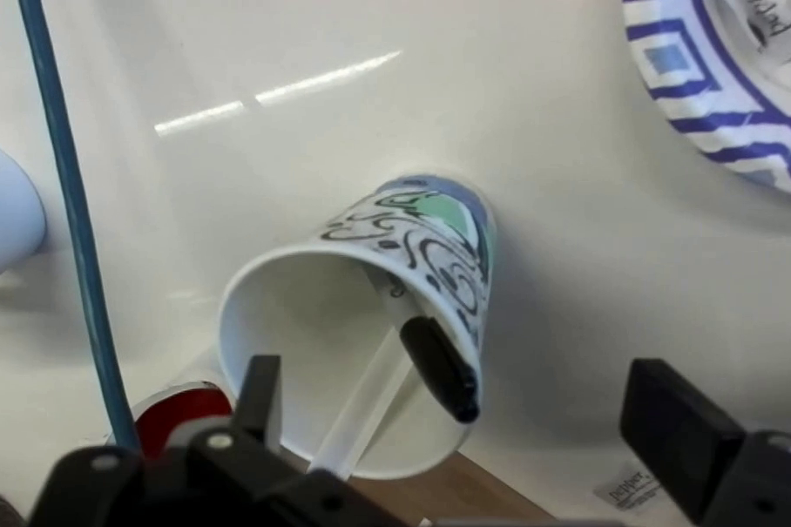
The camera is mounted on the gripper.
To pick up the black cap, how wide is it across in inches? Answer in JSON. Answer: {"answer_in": 0.5}
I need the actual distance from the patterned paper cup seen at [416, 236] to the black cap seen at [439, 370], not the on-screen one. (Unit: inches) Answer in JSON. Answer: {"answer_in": 1.8}
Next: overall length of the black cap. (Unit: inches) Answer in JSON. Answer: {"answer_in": 1.4}
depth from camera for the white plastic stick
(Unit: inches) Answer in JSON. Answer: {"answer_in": 8.4}
